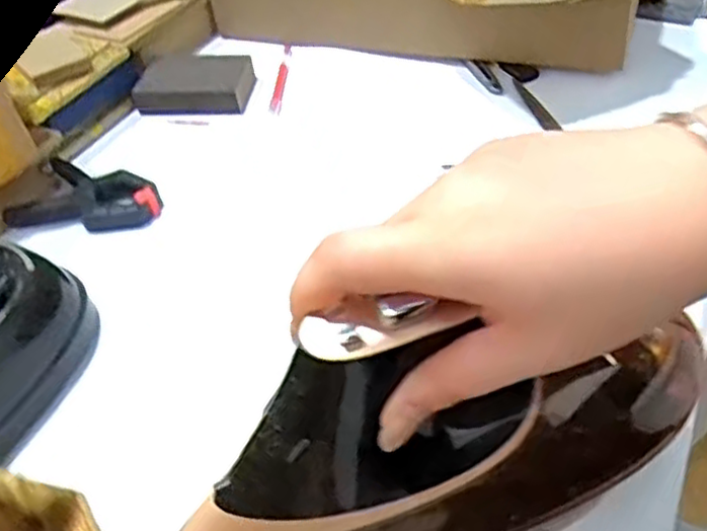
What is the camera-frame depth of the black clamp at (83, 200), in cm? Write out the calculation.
Opposite edges: (8, 207), (160, 214)
Real size parallel to the image plane ≈ 12.1 cm
Size in pixels = √((160 − 8)² + (214 − 207)²) = 152 px
Focal length ≈ 730 px
Depth = focal length × real size ÷ size in pixels = 730 × 12.1 ÷ 152 = 58.1 cm
